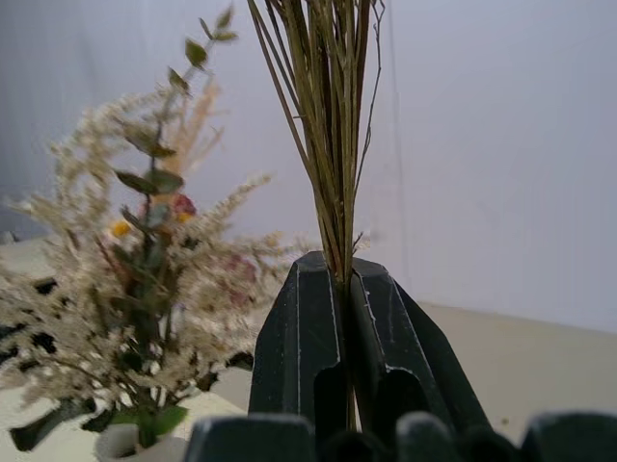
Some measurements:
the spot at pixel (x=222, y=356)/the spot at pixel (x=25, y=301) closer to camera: the spot at pixel (x=25, y=301)
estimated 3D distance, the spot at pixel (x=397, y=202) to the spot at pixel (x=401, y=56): 23.5 cm
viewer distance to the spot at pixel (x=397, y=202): 66.6 cm
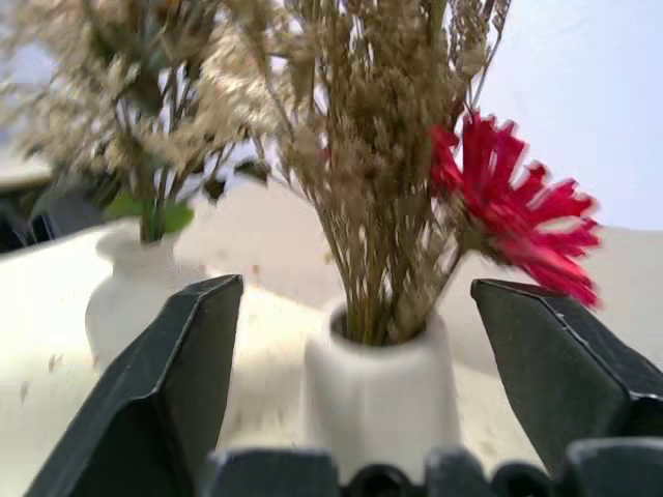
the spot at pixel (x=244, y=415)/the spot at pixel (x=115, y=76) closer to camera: the spot at pixel (x=115, y=76)
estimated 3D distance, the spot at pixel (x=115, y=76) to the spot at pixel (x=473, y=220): 14.6 cm
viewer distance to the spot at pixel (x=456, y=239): 10.6 cm
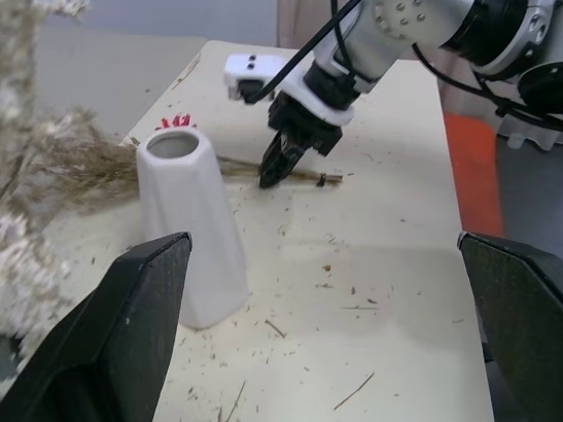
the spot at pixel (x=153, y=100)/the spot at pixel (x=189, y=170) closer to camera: the spot at pixel (x=189, y=170)
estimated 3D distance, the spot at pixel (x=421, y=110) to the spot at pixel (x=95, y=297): 54.8 cm
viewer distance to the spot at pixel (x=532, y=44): 28.6 cm
